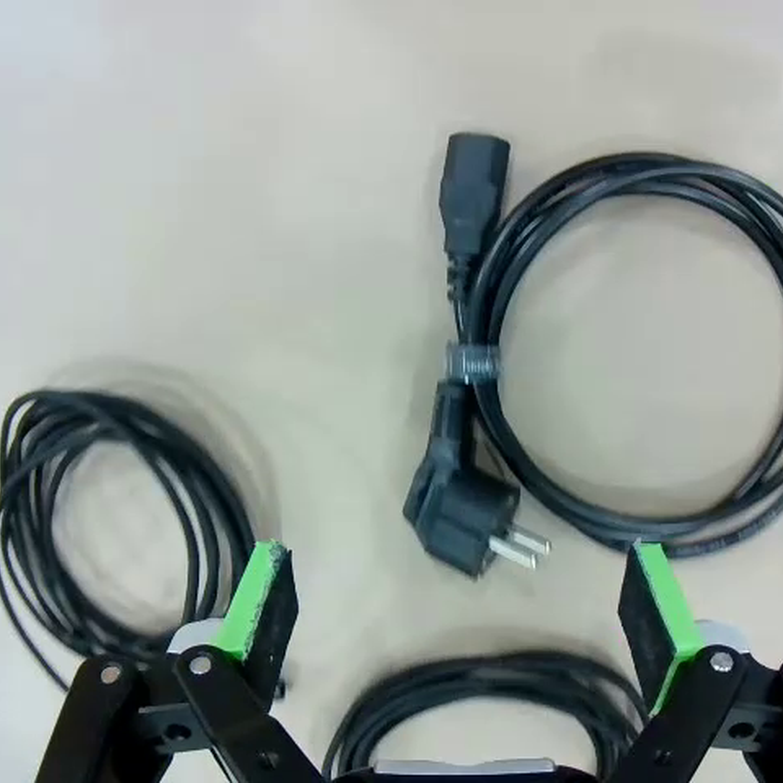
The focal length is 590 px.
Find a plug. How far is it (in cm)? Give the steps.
Location: (459, 509)
Edges: (406, 516), (487, 475)
Apparent size = √((487 − 406)² + (516 − 475)²) = 91 px
Physical size ≈ 3.4 cm
Distance = focal length × physical size / apparent size = 590 × 3.4 / 91 = 22.0 cm
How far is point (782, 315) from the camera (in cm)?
21.4
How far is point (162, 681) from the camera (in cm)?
10.2
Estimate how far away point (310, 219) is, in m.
0.216
